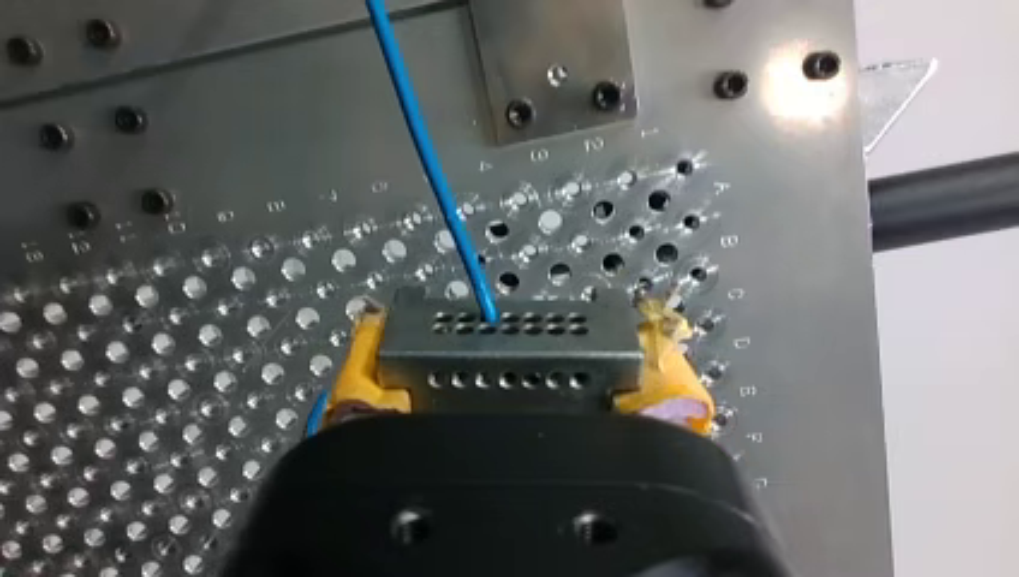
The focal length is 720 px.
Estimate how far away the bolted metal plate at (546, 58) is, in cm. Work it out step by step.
Physical size ≈ 5.2 cm
Edge pixels: (479, 74), (628, 47)
Size in pixels = √((628 − 479)² + (74 − 47)²) = 151 px
Depth = focal length × physical size / size in pixels = 720 × 5.2 / 151 = 24.8 cm
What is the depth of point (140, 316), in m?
0.287
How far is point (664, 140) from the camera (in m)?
0.257
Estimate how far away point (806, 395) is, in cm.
28.0
